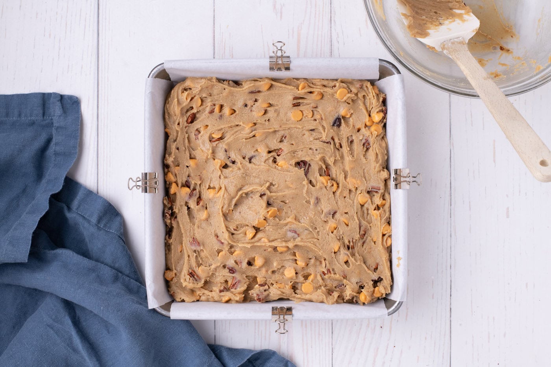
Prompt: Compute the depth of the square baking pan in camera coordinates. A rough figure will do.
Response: 53 cm from the camera.

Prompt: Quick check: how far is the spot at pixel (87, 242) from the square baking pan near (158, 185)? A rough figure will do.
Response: Estimated: 10 cm.

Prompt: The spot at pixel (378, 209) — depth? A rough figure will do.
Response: The camera is 54 cm from the spot at pixel (378, 209).

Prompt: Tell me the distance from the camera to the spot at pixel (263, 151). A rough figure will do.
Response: 54 cm or so.

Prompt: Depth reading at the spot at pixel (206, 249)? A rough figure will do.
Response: It's 54 cm away.

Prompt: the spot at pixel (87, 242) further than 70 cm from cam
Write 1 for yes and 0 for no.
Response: 0

